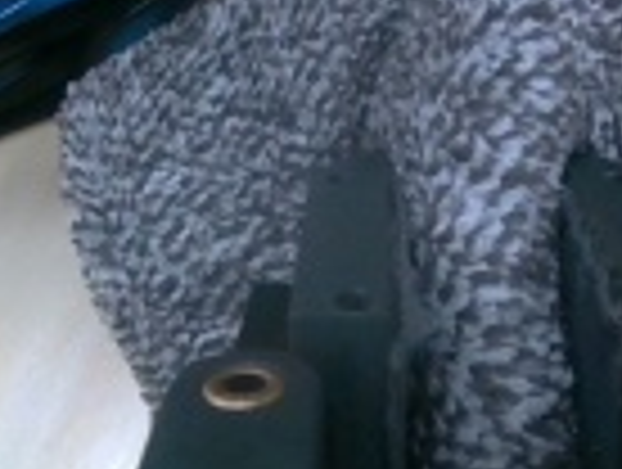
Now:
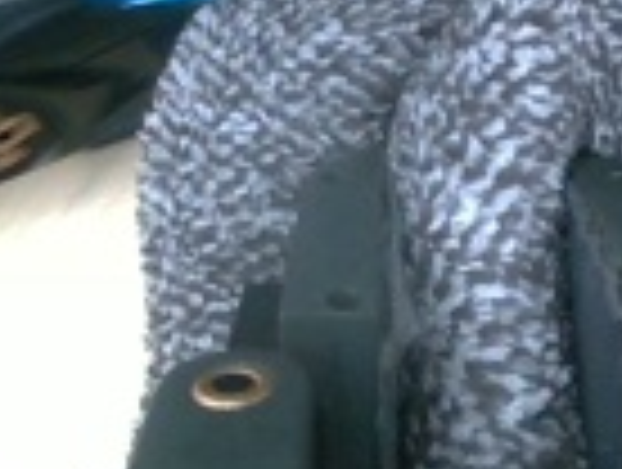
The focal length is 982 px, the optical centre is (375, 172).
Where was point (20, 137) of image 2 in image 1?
out of view
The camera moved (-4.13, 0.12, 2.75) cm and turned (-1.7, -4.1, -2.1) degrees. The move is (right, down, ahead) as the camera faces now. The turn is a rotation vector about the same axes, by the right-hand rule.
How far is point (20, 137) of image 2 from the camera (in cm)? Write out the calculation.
Match in image 1: out of view, so can't triangulate
Estimated depth ≈ 13.0 cm
